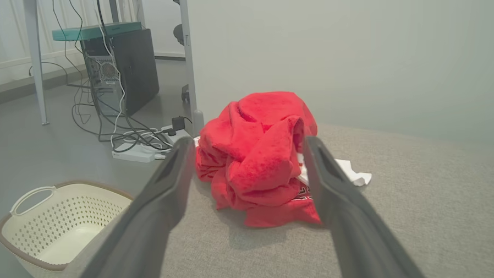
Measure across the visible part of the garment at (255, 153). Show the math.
True size ≈ 16.8 cm
Edge pixels: (254, 93), (258, 227)
Size in the image = √((258 − 254)² + (227 − 93)²) = 134 px
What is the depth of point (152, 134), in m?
1.355
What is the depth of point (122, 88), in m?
1.509
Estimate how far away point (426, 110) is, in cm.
71.2
